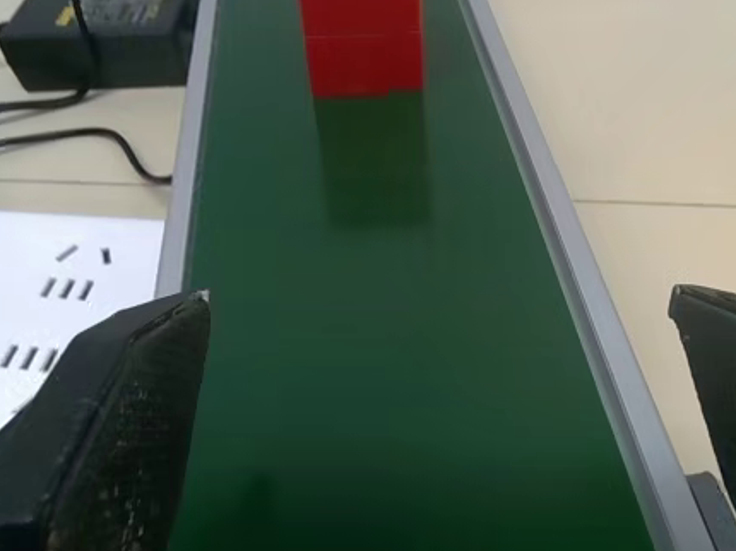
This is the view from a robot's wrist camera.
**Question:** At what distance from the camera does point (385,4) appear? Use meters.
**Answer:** Roughly 0.182m

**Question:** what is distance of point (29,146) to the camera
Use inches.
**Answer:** Roughly 12.3in

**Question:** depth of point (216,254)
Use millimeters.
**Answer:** Roughly 162mm

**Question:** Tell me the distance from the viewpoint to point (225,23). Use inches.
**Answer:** Roughly 9.3in

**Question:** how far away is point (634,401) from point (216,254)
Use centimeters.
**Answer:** Roughly 9.7cm

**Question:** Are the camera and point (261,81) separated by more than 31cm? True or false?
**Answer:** False

